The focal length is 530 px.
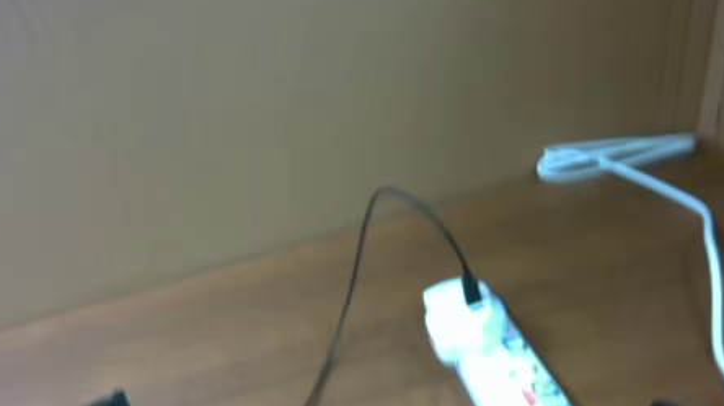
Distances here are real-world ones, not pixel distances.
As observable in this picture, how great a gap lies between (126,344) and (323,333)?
0.242 meters

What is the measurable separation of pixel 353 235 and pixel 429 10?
291 millimetres

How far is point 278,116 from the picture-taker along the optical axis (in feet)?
2.057

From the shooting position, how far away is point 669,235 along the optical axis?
0.562 metres

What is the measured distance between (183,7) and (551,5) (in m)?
0.408

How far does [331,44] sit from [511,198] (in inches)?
11.77

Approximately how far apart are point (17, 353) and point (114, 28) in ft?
1.342

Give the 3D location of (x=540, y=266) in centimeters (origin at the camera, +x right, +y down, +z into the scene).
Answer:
(19.5, 7.0, 56.6)

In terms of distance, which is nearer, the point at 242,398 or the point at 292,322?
the point at 242,398

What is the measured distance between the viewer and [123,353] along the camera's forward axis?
0.603 m

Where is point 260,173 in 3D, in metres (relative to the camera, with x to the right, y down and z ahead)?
(-0.124, -0.035, 0.659)

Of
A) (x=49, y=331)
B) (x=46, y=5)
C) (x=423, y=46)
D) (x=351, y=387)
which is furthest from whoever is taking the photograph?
(x=49, y=331)

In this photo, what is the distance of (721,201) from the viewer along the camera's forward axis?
59.0cm

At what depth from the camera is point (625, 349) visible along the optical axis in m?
0.449

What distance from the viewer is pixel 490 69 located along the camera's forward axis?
643mm

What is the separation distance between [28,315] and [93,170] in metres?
0.237

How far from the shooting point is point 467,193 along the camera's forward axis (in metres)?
0.723

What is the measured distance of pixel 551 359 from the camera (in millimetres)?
460

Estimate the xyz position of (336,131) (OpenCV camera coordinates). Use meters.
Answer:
(-0.030, -0.086, 0.648)

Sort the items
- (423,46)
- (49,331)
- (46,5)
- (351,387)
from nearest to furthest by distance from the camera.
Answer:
(351,387) < (46,5) < (423,46) < (49,331)

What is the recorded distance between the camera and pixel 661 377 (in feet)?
1.369

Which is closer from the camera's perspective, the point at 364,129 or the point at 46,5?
the point at 46,5
